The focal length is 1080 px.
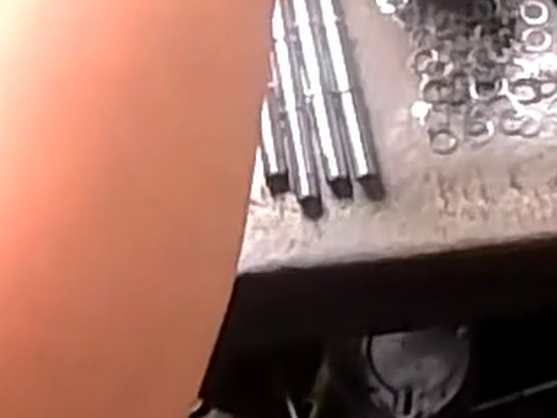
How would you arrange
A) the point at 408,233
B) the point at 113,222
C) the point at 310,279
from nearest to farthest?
the point at 113,222
the point at 408,233
the point at 310,279

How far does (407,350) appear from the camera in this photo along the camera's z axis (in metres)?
0.894

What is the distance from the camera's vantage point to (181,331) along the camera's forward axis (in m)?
0.269

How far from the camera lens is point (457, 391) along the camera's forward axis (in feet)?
2.821

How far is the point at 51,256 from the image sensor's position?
9.37 inches

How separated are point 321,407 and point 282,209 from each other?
402 millimetres

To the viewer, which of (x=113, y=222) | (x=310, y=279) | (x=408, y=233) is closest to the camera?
(x=113, y=222)

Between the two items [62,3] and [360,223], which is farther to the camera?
[360,223]

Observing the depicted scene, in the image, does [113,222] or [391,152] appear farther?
[391,152]

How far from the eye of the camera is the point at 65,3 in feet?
0.864

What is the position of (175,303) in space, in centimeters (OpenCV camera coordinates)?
(-2.4, 2.3, 26.4)

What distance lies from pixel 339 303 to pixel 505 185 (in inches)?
15.24

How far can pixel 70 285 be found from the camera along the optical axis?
0.238m

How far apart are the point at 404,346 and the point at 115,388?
67.0cm

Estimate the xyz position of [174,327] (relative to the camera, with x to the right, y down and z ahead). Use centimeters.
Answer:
(-2.5, 2.9, 26.5)

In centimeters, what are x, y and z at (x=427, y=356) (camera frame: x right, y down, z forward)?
(12.2, 12.1, 88.0)

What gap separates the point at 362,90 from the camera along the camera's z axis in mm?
544

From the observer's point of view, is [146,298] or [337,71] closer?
[146,298]

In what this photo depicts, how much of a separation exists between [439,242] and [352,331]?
0.394 m

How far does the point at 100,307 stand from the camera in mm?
241

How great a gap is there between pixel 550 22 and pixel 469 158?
3.48 inches

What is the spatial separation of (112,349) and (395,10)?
35.7cm

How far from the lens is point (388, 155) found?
53.1 cm
